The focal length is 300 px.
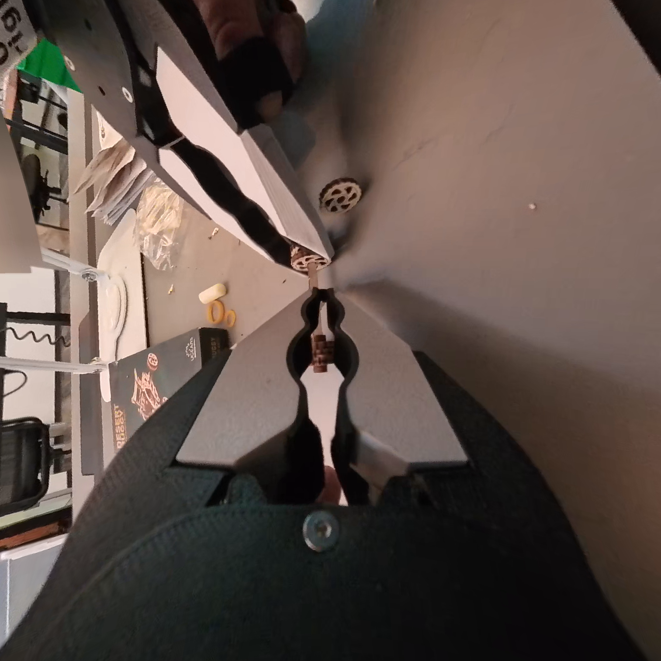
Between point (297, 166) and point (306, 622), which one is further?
point (297, 166)

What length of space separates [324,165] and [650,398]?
0.174 m

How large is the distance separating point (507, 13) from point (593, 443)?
0.162m

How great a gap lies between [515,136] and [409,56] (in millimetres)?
72

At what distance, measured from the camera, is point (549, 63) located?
0.107 m

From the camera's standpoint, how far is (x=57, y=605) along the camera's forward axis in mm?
44

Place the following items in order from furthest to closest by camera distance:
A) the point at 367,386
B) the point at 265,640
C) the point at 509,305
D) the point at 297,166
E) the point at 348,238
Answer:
the point at 297,166, the point at 348,238, the point at 509,305, the point at 367,386, the point at 265,640

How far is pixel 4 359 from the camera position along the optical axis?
0.278 meters

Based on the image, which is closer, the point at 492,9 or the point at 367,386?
the point at 367,386

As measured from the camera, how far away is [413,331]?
13.6 centimetres

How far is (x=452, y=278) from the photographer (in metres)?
0.126

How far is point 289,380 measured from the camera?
0.084 meters

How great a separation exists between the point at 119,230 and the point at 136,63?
0.346 metres

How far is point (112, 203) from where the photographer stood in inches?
14.94

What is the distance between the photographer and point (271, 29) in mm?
144

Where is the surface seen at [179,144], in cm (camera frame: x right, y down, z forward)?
(-7.6, -9.3, 14.4)

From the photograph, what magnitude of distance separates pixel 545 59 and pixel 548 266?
0.250 feet

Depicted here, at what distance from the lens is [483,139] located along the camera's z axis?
0.394 feet

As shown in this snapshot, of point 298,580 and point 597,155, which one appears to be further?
point 597,155

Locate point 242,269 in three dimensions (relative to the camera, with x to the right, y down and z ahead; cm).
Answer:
(-6.6, -4.6, 22.0)

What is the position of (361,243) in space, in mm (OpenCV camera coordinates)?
(16, -46, 155)

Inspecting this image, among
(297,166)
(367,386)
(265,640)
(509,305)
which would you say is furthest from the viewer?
(297,166)

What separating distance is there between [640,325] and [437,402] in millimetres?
70
